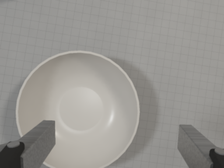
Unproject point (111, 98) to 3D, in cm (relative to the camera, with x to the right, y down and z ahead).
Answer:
(-0.1, 2.4, 33.2)

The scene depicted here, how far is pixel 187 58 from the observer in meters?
0.350

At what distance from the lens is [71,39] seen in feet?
1.106

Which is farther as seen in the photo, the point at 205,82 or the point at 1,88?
the point at 205,82

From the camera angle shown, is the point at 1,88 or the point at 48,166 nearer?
the point at 48,166

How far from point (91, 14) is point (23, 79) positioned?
153 mm

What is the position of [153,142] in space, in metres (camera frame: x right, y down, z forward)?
(0.069, 0.096, 0.342)

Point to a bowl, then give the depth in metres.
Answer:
(80, 108), 0.332 metres

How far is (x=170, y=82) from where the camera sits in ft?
1.138

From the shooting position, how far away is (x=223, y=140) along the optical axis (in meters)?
0.351

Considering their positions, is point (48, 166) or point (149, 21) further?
point (149, 21)

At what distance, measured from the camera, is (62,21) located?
0.337 m

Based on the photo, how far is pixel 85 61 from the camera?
31.1 cm

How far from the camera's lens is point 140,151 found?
1.117 feet

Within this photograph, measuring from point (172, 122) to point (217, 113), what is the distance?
0.261ft

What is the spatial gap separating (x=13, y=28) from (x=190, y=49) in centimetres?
29.3

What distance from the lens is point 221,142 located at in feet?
1.150

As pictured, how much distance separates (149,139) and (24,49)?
25.1 cm
